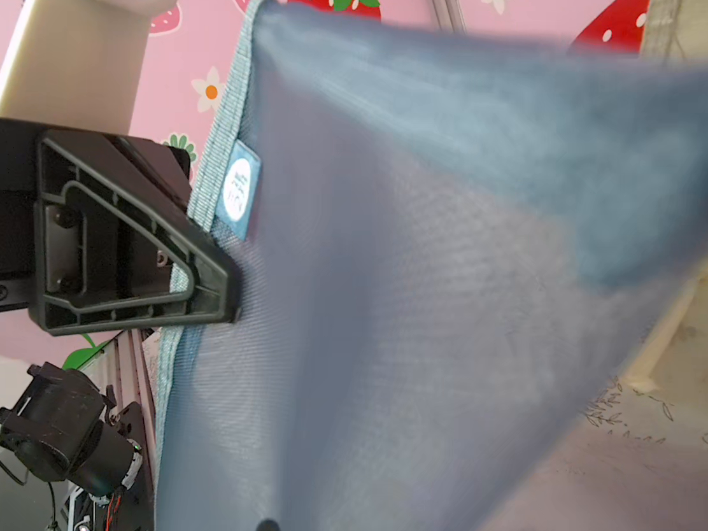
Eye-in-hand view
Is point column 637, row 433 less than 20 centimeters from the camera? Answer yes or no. No
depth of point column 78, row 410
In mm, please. 372 millimeters
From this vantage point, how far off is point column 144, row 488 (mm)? 406 millimeters
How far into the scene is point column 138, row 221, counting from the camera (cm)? 12.6 centimeters
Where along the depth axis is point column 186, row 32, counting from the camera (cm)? 61.6 centimeters
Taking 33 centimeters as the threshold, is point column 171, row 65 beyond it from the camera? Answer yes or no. Yes
